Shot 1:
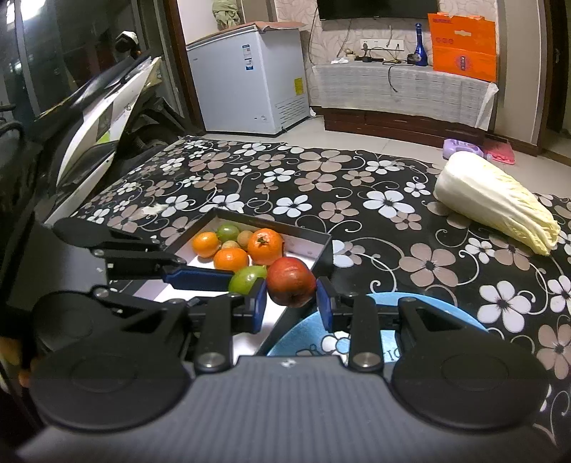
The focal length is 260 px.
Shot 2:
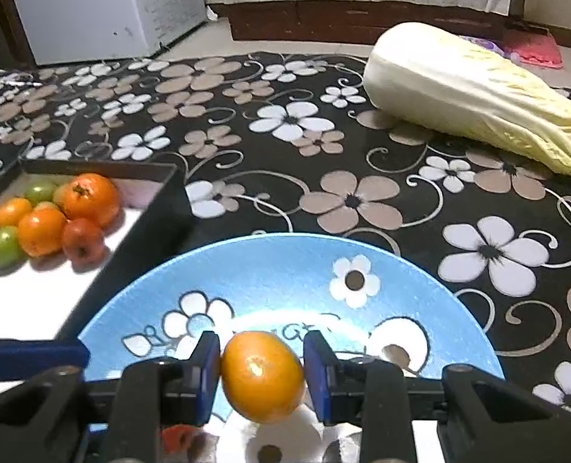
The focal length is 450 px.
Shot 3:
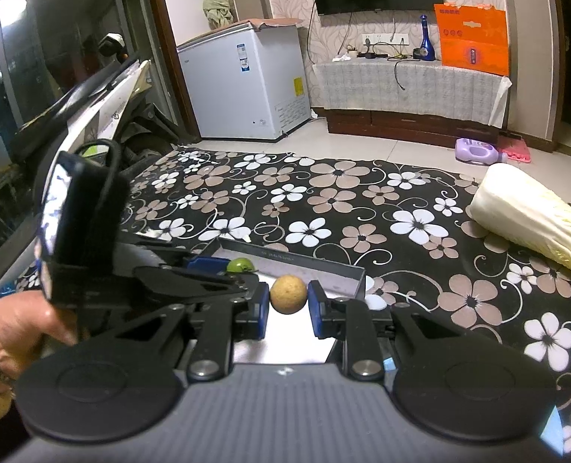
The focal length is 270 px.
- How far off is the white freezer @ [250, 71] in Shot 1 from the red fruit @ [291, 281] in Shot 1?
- 1.87 m or so.
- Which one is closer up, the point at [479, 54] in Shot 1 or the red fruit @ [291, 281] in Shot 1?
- The red fruit @ [291, 281] in Shot 1, by the look of it.
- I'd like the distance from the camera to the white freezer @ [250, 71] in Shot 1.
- The depth is 1.65 m.
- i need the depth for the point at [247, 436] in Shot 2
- Its depth is about 0.19 m.
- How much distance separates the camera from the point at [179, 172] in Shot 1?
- I'd estimate 0.57 m.
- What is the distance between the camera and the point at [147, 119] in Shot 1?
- It's 1.21 m away.
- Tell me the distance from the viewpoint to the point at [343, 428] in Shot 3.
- I'd say 0.04 m.
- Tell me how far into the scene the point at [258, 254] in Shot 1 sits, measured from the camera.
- The depth is 0.28 m.
